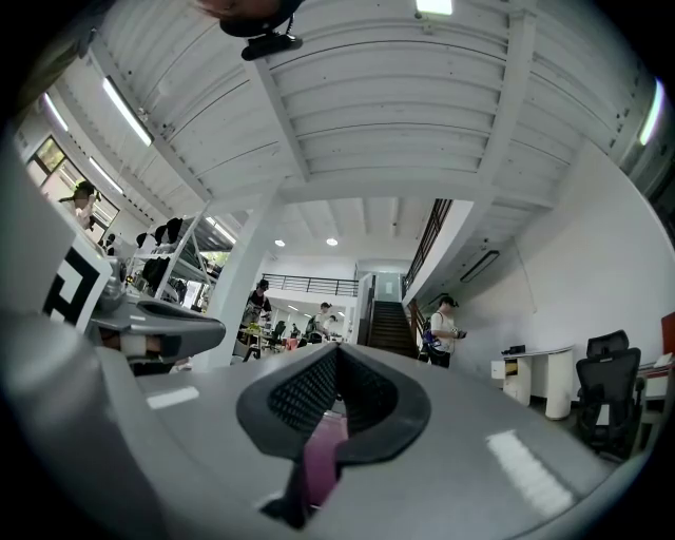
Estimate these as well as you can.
How far back from the lens is the spot at pixel 475,173? Tell me briefly. Answer: About 4.2 feet.
How far away from the viewer does the spot at pixel 471,159 sit? Answer in a sentence. Answer: It's about 3.9 feet away.
how far past the spot at pixel 422,178 is the spot at pixel 451,273, depth-wise
Tell me briefly. Answer: 6.0 feet, approximately.
What's the range from the camera to the spot at pixel 436,295? Answer in a sentence. Answer: I'd estimate 13.4 feet.
I'm wondering how far the spot at pixel 436,295 is from the spot at pixel 451,273. Tell me briefly. Answer: About 3.7 feet.
Which is the more faraway one, the spot at pixel 444,167 or the spot at pixel 481,225? Answer in a sentence. Answer: The spot at pixel 481,225 is deeper.
The spot at pixel 481,225 and the spot at pixel 475,173: distance? Answer in a sentence. Answer: It comes to 3.1 feet.
